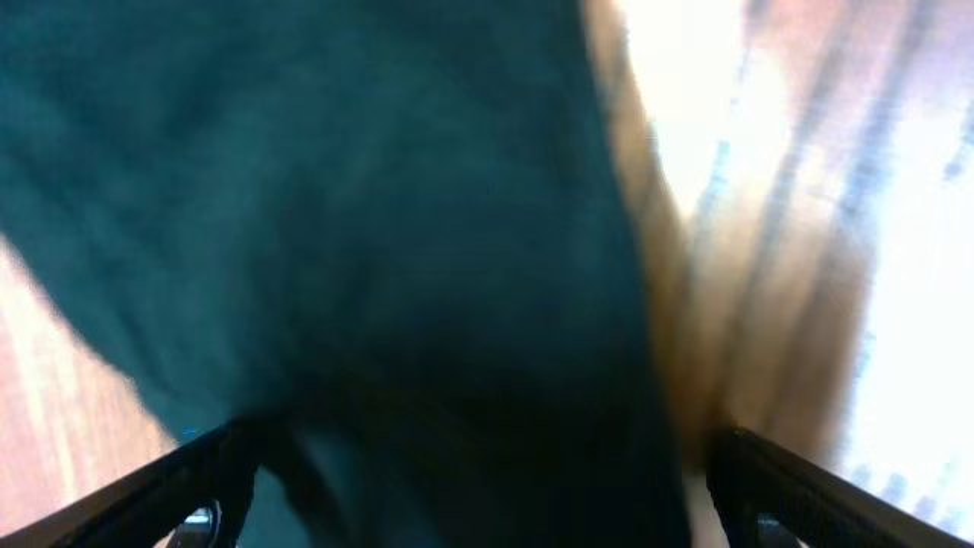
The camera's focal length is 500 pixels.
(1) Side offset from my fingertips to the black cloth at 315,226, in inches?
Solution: left: 1.4
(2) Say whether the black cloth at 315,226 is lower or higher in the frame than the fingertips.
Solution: higher
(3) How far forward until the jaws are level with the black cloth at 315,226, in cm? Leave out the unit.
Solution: 3.0
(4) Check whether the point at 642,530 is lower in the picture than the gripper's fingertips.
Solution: yes
